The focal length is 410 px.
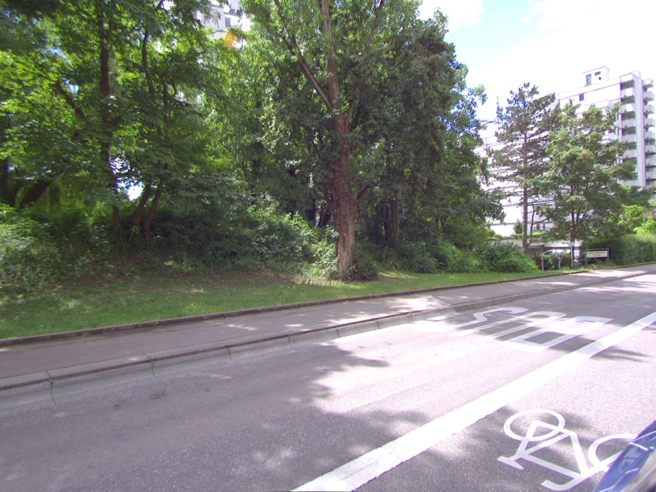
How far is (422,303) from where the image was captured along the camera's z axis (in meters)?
9.17

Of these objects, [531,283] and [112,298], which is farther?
[531,283]

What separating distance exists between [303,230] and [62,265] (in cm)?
899

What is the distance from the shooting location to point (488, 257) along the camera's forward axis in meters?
22.0

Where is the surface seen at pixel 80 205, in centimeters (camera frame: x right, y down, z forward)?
(-817, -129, 1319)

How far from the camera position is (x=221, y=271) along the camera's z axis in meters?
12.7

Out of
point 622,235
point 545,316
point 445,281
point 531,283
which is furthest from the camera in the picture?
point 622,235

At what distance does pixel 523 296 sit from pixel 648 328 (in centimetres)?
408

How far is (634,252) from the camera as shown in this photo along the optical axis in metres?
26.6

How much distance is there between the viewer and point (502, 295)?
10.7 meters

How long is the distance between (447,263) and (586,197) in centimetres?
873

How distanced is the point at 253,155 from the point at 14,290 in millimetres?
13027

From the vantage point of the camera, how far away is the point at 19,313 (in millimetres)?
7788

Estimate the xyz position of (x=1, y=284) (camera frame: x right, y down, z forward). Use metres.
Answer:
(-7.66, 0.87, 9.32)

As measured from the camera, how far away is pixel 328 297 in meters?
9.23

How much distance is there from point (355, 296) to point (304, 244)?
251 inches

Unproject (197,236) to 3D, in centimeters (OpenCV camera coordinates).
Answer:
(-456, -31, 1409)

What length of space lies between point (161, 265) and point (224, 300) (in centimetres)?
451

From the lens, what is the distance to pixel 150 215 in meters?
13.7

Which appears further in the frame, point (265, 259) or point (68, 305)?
point (265, 259)

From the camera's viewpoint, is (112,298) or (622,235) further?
(622,235)

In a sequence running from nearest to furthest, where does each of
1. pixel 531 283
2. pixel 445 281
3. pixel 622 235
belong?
pixel 445 281 < pixel 531 283 < pixel 622 235

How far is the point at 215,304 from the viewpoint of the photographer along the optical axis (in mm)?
8170
